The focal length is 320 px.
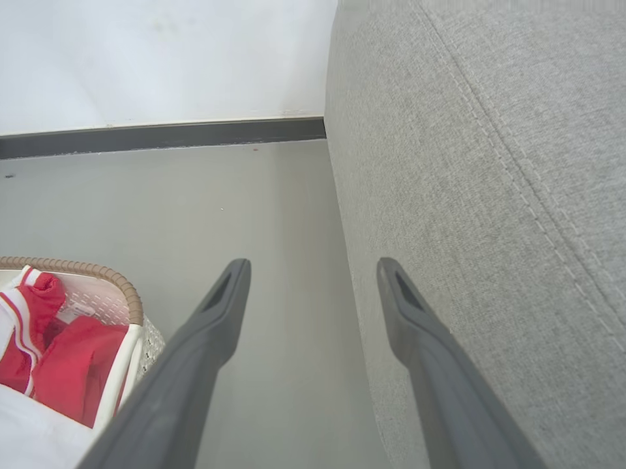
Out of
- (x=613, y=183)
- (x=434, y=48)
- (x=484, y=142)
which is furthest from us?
(x=434, y=48)

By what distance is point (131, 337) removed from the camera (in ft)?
0.839

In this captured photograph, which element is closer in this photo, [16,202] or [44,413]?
[44,413]

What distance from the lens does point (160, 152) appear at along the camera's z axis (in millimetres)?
589

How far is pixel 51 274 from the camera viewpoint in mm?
297

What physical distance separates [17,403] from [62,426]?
5.2 cm

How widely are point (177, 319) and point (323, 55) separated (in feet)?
1.394

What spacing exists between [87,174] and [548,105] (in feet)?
2.109

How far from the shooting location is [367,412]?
0.346 metres

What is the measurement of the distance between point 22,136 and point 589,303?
29.91 inches

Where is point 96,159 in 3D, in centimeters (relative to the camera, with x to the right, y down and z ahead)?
(-38.0, -13.2, 57.8)

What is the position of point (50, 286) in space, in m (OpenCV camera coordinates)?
(-0.253, 0.050, 0.306)

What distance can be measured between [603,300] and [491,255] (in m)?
0.040

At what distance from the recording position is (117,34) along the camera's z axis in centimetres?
44.5

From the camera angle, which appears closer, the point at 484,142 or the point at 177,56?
the point at 484,142

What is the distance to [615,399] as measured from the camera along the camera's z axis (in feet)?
0.289

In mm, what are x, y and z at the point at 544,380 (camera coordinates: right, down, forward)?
(82, 52, 103)

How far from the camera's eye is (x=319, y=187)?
0.540 meters

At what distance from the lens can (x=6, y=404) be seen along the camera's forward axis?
0.932 ft

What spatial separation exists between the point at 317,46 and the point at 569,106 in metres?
0.415

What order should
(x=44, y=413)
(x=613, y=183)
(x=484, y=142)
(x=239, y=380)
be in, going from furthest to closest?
(x=239, y=380) → (x=44, y=413) → (x=484, y=142) → (x=613, y=183)

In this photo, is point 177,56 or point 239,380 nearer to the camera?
point 239,380

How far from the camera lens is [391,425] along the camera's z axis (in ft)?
0.700
